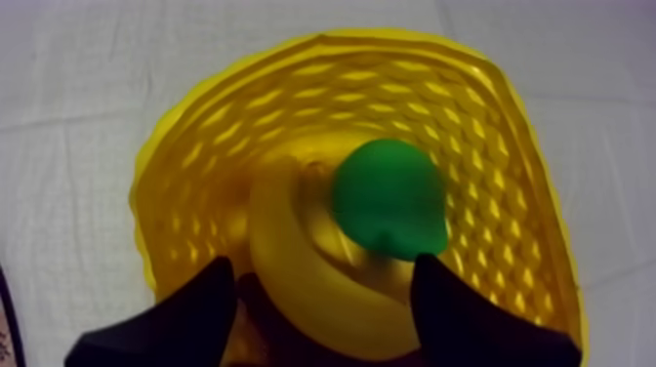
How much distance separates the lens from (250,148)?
208 millimetres

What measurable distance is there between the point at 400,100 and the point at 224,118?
0.103 m

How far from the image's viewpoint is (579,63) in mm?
315

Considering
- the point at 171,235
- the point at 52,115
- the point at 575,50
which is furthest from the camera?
the point at 575,50

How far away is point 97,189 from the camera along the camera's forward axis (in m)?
0.227

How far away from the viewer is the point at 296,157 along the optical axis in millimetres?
233

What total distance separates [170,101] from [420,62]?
0.566 feet

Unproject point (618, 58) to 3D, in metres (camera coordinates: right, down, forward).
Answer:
(0.322, -0.146, 0.332)

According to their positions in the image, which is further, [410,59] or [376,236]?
[376,236]

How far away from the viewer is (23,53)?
0.767 feet

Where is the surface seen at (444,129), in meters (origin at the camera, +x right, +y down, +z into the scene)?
(0.064, -0.034, 0.222)

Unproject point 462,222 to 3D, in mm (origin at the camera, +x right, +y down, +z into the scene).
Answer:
(79, 24, 234)

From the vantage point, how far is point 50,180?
0.726 ft

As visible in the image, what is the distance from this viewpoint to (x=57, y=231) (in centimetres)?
21.6

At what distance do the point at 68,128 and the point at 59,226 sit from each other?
2.92 inches

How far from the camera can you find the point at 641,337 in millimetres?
268

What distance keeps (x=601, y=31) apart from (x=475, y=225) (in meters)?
0.319

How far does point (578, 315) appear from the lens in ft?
0.508

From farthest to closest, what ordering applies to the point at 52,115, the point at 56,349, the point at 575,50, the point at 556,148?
the point at 575,50 > the point at 556,148 > the point at 52,115 > the point at 56,349

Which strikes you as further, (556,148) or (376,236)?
(556,148)

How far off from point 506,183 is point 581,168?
15.6cm

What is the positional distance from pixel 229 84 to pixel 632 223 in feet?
1.212

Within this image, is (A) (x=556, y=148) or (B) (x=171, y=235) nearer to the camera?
(B) (x=171, y=235)
